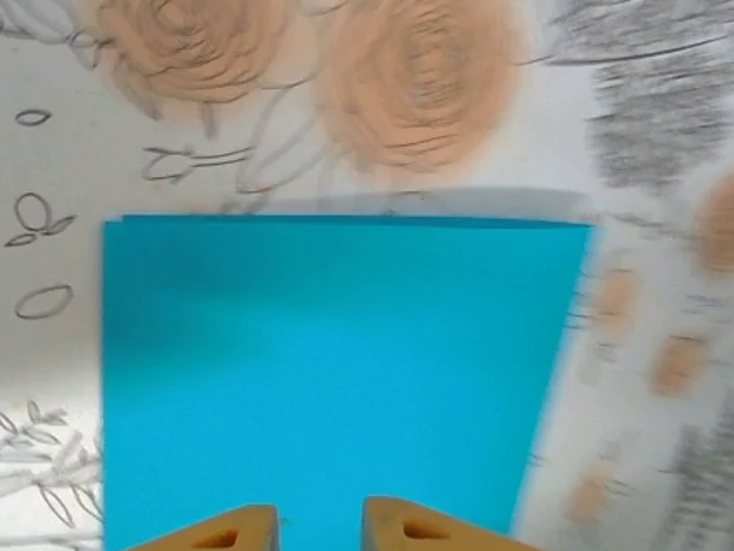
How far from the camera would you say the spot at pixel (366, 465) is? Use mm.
140 millimetres

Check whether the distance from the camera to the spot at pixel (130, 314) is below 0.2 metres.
Yes

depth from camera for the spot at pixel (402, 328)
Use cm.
13.4 centimetres

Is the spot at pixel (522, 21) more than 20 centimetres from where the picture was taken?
No

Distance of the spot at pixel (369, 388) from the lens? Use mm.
134 millimetres

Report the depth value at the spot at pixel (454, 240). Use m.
0.134 metres

